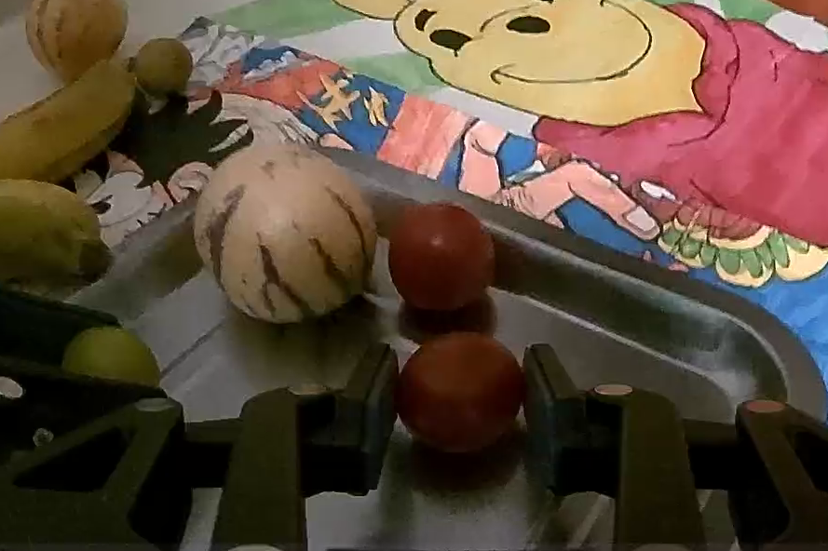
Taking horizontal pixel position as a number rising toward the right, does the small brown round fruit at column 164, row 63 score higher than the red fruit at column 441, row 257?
No.
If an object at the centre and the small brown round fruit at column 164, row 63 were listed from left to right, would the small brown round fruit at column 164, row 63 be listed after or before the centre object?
Before.
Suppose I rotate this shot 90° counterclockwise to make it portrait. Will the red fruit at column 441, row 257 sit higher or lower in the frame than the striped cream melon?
Higher.
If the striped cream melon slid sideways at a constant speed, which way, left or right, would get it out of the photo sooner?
Left.
